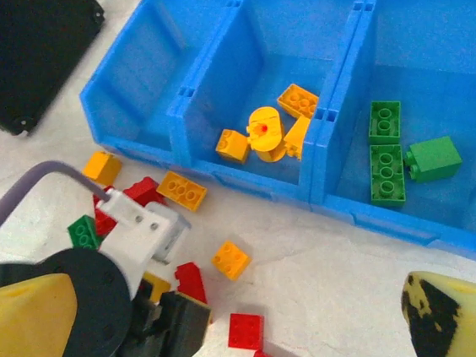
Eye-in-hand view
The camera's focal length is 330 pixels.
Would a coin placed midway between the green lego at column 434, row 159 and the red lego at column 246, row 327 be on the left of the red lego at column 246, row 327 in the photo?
No.
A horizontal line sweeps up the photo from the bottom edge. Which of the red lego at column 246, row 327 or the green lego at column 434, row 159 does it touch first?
The red lego.
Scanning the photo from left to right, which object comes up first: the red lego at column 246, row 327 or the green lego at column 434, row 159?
The red lego.
